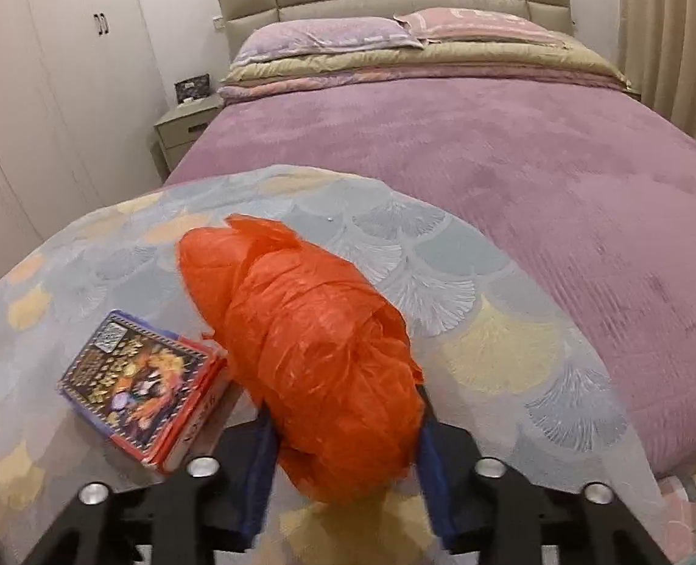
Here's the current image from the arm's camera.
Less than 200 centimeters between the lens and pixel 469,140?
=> yep
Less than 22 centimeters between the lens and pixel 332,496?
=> yep
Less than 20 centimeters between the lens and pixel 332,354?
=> yep
